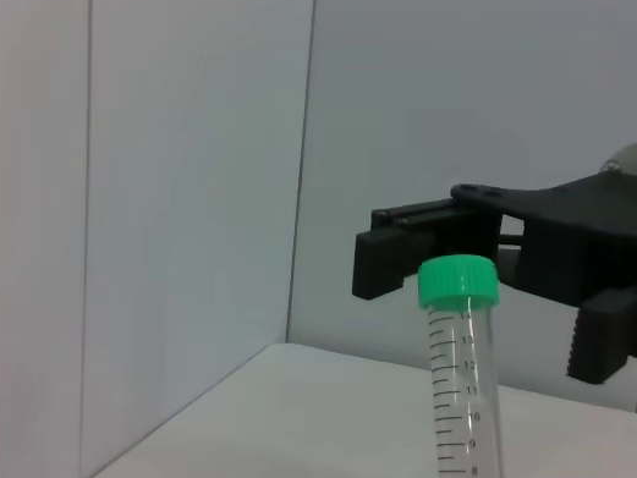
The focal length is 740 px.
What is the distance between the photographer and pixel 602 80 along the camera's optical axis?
727 mm

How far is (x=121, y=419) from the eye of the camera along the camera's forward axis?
57.3cm

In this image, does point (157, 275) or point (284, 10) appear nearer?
point (157, 275)

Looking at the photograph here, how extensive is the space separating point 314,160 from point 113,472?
410 mm

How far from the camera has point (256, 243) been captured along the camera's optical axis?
0.758 m

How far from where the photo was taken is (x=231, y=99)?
0.650 m

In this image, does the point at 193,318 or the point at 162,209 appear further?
the point at 193,318

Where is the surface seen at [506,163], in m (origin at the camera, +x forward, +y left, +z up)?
(0.768, -0.191, 0.077)

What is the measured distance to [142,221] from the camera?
549 millimetres

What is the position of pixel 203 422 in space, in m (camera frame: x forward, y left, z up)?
(0.653, 0.101, -0.162)

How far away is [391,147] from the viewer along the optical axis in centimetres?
80.3

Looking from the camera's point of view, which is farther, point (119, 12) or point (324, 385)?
point (324, 385)

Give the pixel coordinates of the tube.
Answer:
[463,394]

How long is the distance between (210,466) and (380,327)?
0.319 metres

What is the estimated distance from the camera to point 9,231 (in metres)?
0.421

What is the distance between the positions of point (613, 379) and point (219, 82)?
499 mm

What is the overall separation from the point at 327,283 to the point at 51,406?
41.9 centimetres

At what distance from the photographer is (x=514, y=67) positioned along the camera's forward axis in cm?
74.9
